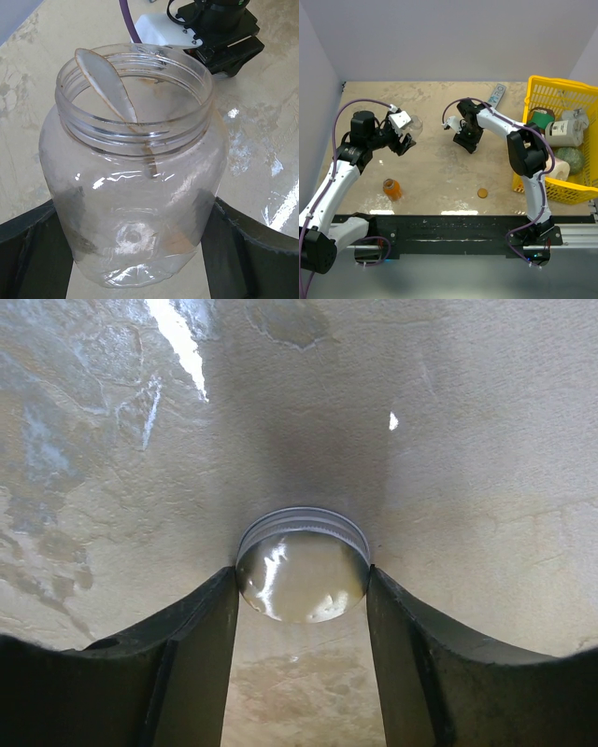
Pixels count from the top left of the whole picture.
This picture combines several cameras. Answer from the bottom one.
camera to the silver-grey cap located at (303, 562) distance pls The distance from the camera to the silver-grey cap located at (303, 562) is 13.8 cm.
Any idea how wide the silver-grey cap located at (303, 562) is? The width across the silver-grey cap located at (303, 562) works out to 5.2 cm.
